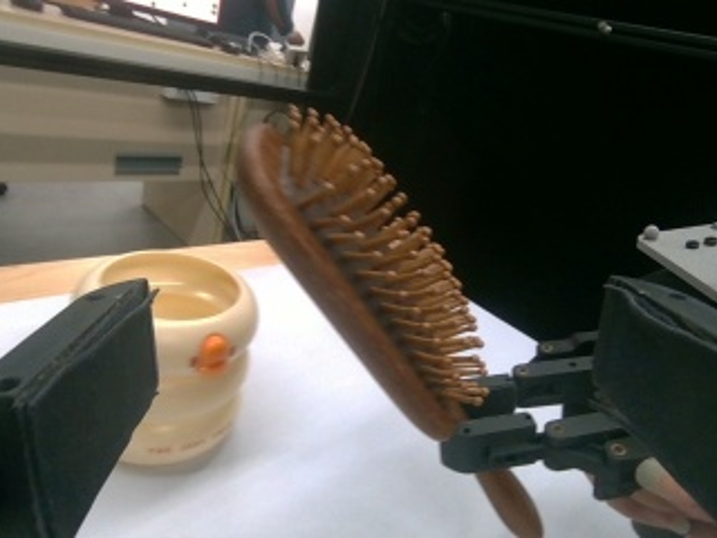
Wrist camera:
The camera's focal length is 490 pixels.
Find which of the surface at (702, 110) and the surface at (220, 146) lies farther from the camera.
The surface at (220, 146)

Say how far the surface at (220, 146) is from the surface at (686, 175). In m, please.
1.286 metres

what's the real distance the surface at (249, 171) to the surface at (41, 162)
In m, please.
1.424 metres

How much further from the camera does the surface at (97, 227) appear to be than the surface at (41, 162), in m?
0.523 metres

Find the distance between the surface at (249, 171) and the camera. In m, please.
0.141 metres

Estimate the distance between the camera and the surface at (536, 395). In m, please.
0.245 metres

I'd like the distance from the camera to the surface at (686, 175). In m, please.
1.072 metres

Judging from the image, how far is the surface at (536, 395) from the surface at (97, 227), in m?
1.899 metres

